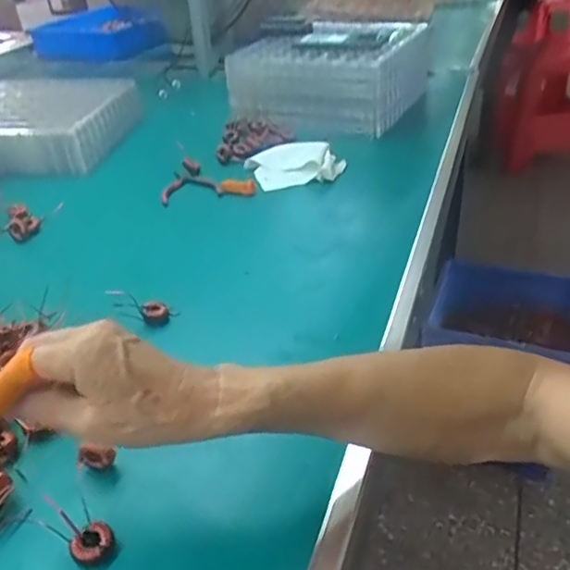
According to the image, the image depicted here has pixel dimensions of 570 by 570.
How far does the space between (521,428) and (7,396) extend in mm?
319

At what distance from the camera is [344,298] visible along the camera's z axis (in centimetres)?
62.7

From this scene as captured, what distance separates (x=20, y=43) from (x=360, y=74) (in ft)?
3.54

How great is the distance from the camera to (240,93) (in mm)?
1016

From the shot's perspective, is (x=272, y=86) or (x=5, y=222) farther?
(x=272, y=86)

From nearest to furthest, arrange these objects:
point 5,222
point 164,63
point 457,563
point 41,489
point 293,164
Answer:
1. point 41,489
2. point 5,222
3. point 293,164
4. point 457,563
5. point 164,63

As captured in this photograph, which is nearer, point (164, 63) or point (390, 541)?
point (390, 541)

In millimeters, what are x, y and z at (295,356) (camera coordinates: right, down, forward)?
(10, 68, 555)

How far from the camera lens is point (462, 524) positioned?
1171 millimetres

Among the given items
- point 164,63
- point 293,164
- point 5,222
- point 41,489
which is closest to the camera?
point 41,489

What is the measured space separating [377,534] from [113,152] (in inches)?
34.23

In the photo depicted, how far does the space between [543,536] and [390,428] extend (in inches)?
37.59

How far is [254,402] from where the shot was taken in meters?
0.35

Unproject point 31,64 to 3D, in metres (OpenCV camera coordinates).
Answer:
(-0.652, -0.569, 1.513)

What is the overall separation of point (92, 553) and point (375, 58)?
784 mm

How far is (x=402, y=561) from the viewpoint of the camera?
3.646ft

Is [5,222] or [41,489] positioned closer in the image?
[41,489]

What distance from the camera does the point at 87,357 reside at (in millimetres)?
330

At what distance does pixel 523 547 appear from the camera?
1.12 metres

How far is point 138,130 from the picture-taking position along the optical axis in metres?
1.01

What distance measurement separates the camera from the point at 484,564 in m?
1.09

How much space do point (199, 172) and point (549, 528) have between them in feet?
3.12

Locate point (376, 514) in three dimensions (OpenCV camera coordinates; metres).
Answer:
(0.183, 0.463, 1.182)
